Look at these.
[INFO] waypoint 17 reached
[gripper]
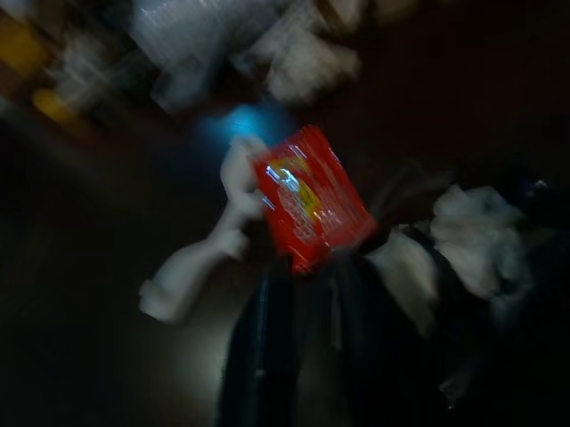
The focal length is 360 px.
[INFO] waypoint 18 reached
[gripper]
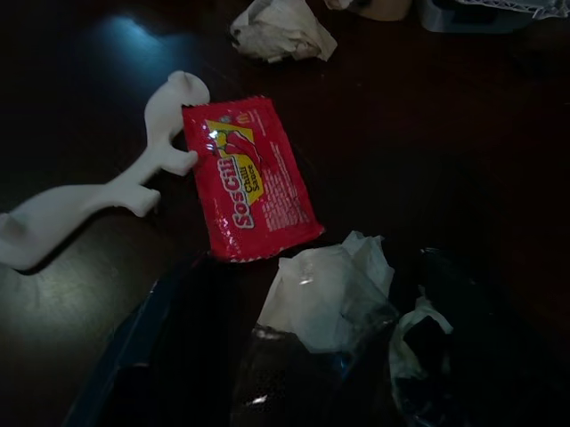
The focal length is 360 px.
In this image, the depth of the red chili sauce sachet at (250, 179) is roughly 115 millimetres.
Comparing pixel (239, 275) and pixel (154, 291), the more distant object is pixel (239, 275).
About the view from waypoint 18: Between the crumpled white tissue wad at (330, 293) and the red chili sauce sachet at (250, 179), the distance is 45 millimetres.
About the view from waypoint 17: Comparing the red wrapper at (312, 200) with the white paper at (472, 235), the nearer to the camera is the white paper.
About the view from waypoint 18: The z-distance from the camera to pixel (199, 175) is 117 millimetres.
